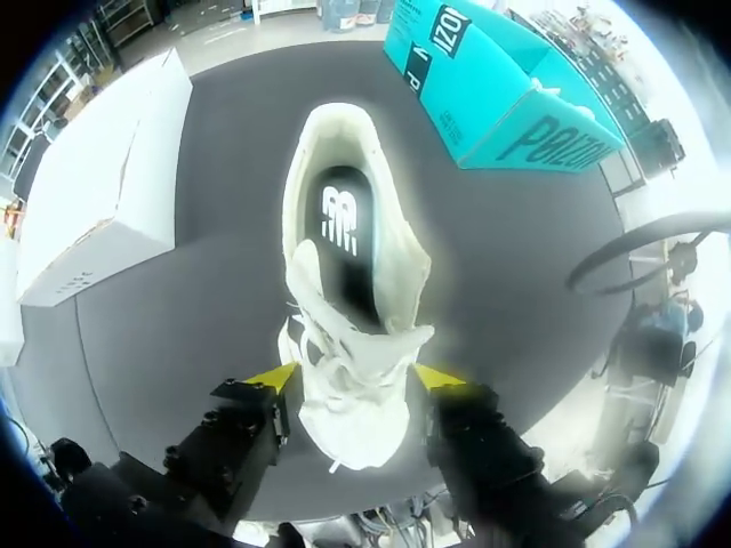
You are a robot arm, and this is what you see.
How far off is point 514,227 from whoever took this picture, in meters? 0.267 meters
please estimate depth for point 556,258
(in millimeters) 277 millimeters
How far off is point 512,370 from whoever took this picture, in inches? 9.6 inches
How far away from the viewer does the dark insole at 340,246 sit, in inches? 7.7 inches
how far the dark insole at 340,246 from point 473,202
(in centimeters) 18.0 centimeters
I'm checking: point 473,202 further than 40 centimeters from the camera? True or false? false
